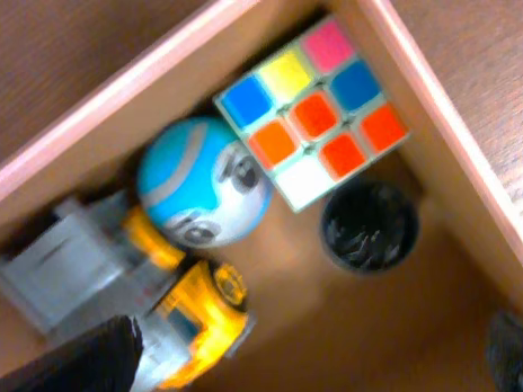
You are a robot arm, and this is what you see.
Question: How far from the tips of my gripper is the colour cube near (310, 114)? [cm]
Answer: Looks like 9.2 cm.

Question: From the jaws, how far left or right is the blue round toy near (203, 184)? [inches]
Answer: That's 1.9 in to the left.

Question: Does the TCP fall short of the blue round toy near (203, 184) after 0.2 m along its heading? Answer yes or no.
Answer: No

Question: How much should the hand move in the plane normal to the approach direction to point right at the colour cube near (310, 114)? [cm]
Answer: Shift 0.1 cm to the left and 3.8 cm up.

